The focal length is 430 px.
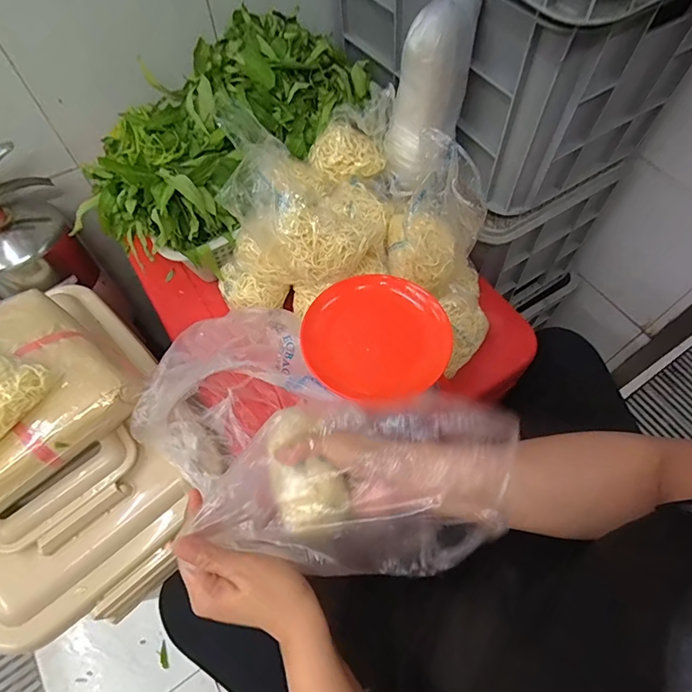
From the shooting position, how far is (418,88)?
54.3cm

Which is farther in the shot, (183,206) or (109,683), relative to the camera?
(109,683)

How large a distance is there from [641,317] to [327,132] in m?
0.936

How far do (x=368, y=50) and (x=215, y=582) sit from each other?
0.891 meters

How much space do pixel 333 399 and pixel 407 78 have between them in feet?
1.367

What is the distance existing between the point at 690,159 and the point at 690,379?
743 millimetres

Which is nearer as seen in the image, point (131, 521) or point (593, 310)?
point (131, 521)

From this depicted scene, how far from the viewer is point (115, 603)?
20.11 inches

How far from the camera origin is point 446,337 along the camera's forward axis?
45.9 centimetres

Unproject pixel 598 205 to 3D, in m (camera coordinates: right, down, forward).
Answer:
(0.468, -0.259, 0.790)

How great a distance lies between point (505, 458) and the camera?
38.4 cm

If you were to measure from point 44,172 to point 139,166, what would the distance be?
30.9 centimetres

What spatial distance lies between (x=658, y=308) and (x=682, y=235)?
20.2cm

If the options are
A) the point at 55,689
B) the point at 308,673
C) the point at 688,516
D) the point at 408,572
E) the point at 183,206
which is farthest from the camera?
the point at 55,689

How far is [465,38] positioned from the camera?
548 mm

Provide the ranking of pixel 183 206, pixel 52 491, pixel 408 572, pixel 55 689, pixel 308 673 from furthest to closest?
pixel 55 689 > pixel 183 206 > pixel 52 491 > pixel 408 572 > pixel 308 673

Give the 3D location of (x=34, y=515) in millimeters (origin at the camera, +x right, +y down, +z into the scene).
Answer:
(-357, 194, 495)

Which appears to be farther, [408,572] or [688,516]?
[408,572]

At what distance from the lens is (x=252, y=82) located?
636mm

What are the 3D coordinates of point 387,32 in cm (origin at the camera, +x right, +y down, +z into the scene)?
(7.2, -54.4, 75.7)

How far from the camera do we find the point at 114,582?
1.681ft

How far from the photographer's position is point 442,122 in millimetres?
588

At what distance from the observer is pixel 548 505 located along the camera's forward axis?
374 mm
